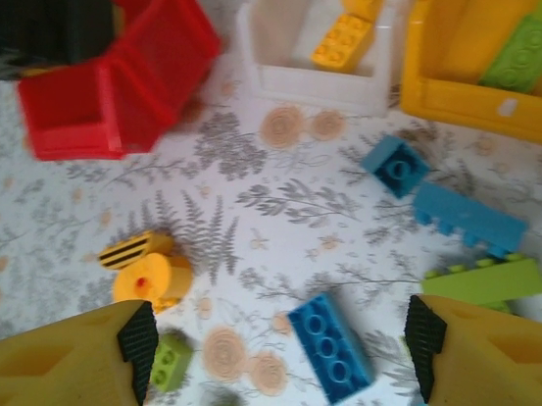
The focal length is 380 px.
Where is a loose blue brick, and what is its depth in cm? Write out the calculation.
Position in the image: (329, 358)
Edges: (309, 358), (355, 335)
Apparent size = sqrt((355 - 309)**2 + (358 - 335)**2) = 51 px
True size ~ 3.4 cm
Depth = focal length * true size / apparent size = 380 * 3.4 / 51 = 25.3 cm
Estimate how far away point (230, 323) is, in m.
0.308
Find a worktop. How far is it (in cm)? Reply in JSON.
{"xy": [254, 199], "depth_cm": 33.2}
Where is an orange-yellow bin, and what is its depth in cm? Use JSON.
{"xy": [480, 113], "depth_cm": 24.0}
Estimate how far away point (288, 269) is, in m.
0.301
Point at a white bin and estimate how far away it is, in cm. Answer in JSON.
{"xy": [319, 86], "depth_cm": 29.0}
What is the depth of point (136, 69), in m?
0.280
